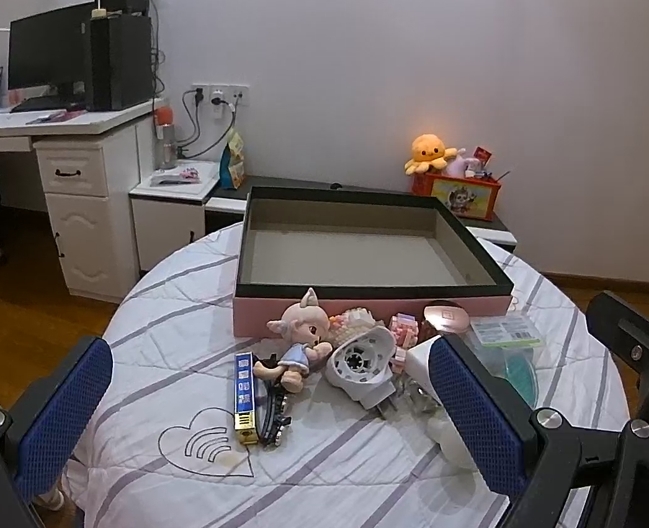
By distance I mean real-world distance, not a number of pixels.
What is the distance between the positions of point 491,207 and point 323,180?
2.366 ft

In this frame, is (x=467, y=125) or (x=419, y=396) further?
(x=467, y=125)

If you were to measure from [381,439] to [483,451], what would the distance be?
0.207 meters

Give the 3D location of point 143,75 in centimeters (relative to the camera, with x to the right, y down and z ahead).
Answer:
(-70.7, -74.6, 126.1)

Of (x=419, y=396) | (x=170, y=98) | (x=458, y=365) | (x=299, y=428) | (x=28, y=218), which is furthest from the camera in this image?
(x=28, y=218)

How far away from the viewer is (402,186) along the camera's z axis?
5.337 feet

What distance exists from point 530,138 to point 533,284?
1.336m

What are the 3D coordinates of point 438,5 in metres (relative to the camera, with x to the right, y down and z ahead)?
(0.498, -0.999, 1.228)

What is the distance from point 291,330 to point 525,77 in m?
1.626

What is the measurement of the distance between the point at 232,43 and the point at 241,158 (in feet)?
1.600

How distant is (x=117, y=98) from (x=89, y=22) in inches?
12.55

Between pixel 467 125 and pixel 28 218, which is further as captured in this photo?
pixel 28 218

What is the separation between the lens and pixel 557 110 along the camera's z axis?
1.411m

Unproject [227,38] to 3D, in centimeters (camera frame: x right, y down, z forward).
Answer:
(-36.9, -90.7, 131.2)

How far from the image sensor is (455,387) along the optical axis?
0.098 m

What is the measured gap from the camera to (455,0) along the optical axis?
3.978 feet

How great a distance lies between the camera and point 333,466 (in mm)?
242

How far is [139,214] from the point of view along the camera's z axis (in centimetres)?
131.3

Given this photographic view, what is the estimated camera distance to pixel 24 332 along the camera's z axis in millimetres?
1106

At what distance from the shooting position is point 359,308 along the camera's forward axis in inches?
13.45

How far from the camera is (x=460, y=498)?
0.222m

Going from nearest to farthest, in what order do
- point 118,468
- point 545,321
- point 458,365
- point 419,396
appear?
point 458,365
point 118,468
point 419,396
point 545,321

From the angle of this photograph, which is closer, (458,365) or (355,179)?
(458,365)
